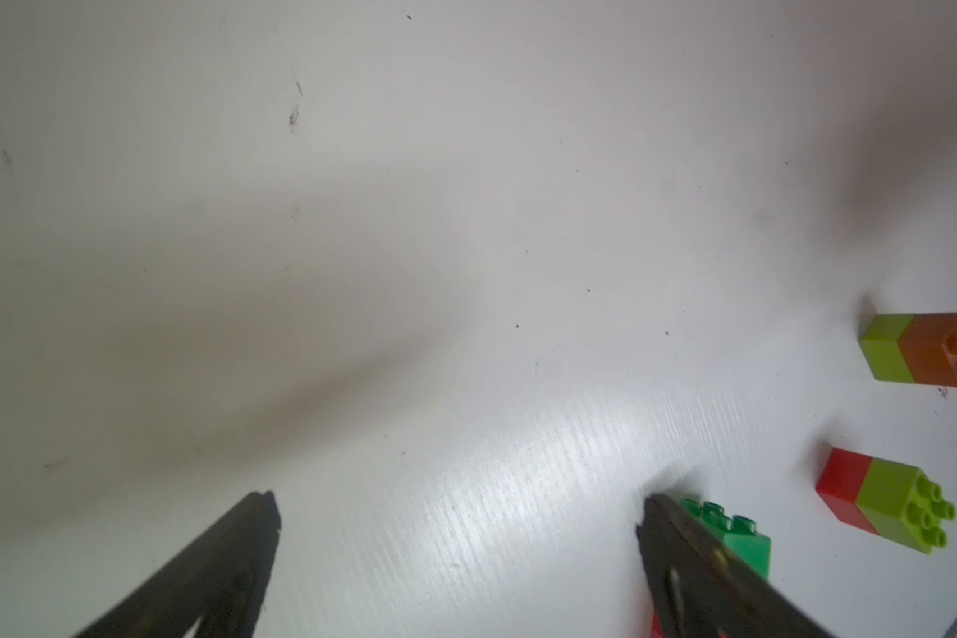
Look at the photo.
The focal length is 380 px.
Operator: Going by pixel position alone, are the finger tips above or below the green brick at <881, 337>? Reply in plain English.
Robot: The finger tips appear below the green brick at <881, 337> in the frame.
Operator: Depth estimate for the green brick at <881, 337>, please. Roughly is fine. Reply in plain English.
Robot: About 25 centimetres from the camera.
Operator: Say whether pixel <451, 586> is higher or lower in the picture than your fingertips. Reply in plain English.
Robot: In the picture, pixel <451, 586> appears lower than the fingertips.
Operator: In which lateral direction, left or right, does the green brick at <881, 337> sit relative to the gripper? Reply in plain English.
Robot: Right.
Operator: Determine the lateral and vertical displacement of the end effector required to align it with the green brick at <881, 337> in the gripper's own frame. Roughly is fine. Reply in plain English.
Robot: Move 28 centimetres to the right and 4 centimetres down.
